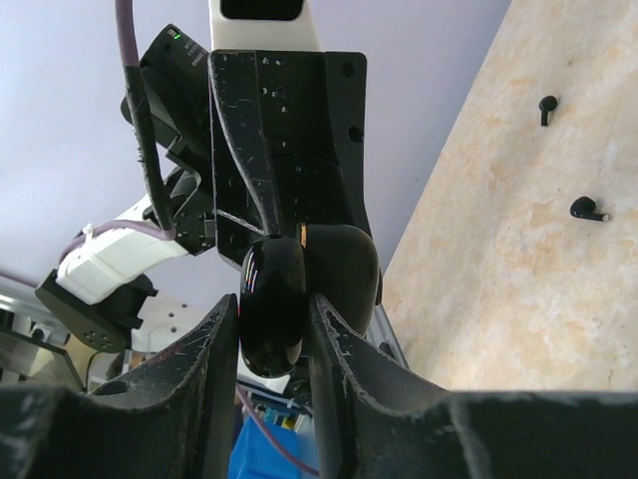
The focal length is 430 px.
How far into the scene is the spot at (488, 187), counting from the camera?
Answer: That's 21.1 in.
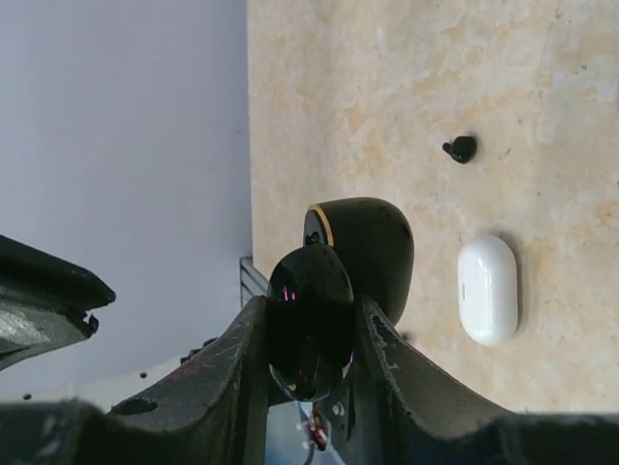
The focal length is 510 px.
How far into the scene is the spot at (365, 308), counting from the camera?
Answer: That's 4.9 in.
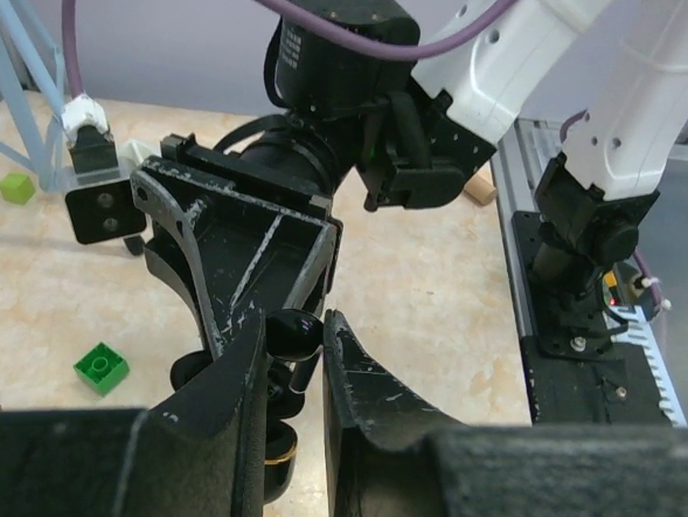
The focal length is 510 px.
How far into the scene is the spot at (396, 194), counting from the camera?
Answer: That's 12.7 in.
